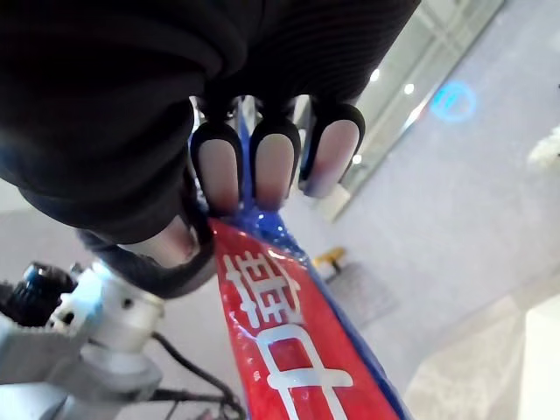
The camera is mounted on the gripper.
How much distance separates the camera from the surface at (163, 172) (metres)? 0.066 metres
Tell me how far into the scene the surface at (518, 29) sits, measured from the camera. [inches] 14.3 inches
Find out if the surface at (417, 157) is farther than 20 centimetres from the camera yes
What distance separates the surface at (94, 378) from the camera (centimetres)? 14.9 centimetres
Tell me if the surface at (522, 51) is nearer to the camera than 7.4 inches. no
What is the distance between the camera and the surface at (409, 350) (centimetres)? 58.6 centimetres
